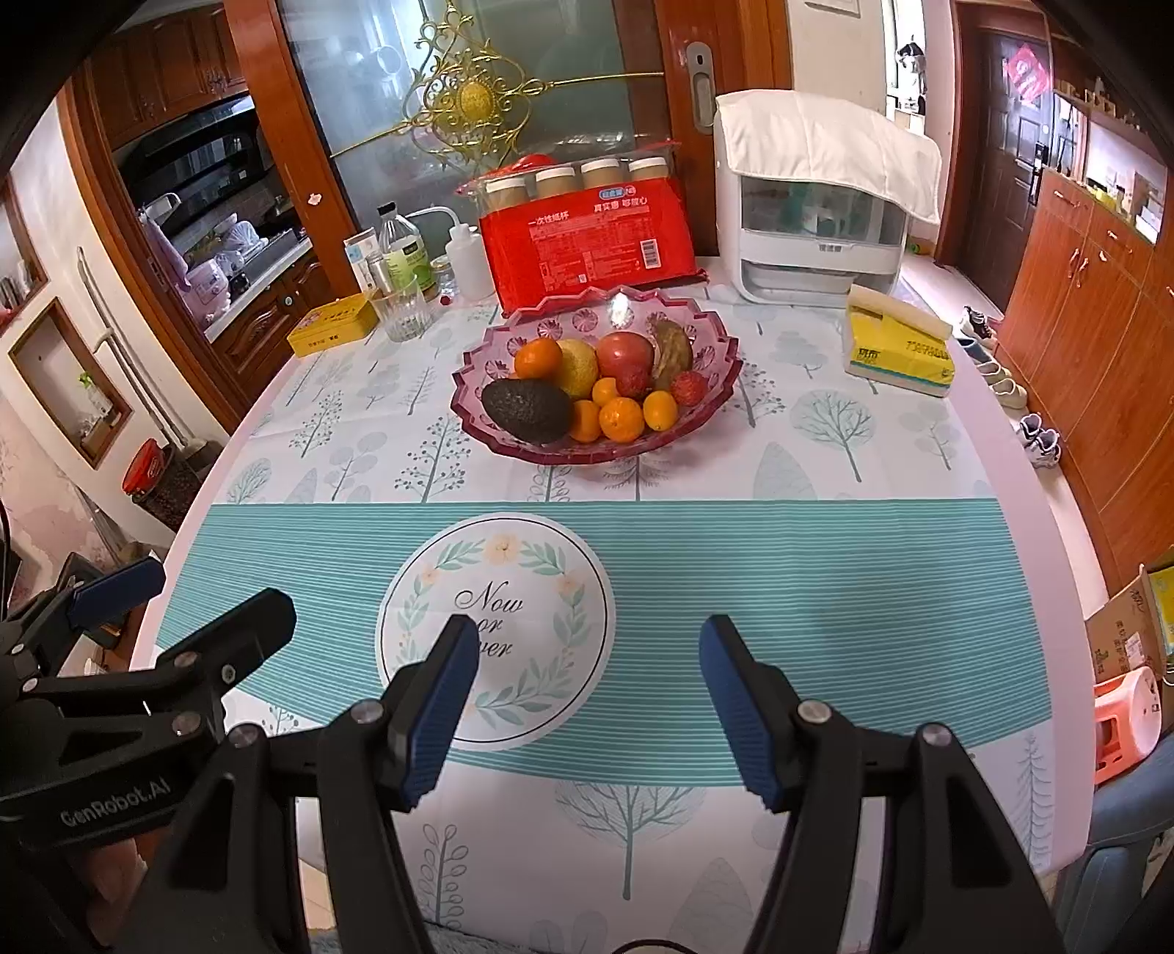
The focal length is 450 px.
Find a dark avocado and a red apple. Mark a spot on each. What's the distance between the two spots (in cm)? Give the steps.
Dark avocado: at (532, 409), depth: about 36.5 cm
Red apple: at (621, 352), depth: about 41.4 cm
Offset in the image plane: about 10.3 cm
Depth offset = 41.4 - 36.5 = 4.9 cm
Distance = sqrt(offset in the image plane^2 + depth offset^2) = sqrt(10.3^2 + 4.9^2) = 11.4 cm
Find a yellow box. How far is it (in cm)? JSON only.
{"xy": [348, 319], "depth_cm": 63.4}
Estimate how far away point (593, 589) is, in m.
0.342
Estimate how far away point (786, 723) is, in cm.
7.1
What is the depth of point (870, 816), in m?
0.204
